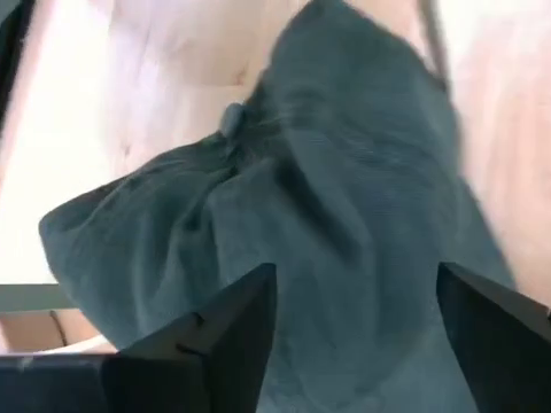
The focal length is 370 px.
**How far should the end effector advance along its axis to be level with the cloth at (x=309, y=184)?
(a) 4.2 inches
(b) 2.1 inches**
b

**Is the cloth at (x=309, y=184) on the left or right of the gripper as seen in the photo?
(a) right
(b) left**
b

